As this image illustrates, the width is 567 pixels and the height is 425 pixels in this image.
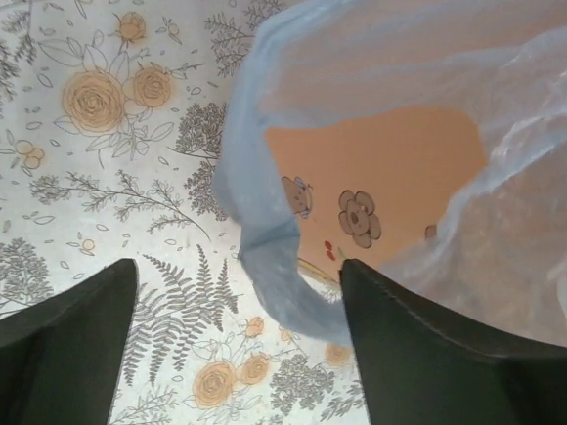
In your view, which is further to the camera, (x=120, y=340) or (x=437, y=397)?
(x=120, y=340)

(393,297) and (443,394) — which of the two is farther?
(393,297)

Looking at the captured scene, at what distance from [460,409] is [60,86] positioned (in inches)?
10.32

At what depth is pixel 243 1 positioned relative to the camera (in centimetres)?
31.6

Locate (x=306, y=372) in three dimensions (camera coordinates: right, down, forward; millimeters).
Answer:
(21, 154, 407)

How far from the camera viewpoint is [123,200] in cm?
27.6

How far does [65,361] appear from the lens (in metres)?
0.09

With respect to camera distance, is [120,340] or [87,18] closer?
[120,340]

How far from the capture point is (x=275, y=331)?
37.6 cm

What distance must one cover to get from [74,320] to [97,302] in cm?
1.4

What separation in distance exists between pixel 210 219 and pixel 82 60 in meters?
0.14

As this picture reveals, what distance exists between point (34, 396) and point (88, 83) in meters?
0.23

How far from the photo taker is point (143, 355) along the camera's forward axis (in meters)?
0.30

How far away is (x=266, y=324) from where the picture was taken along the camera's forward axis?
36.8 centimetres

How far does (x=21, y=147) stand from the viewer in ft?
0.77

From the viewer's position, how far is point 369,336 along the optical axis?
0.12m

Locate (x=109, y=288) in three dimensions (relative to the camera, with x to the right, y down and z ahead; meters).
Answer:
(-0.049, 0.022, 0.116)

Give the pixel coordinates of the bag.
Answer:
[266,240]
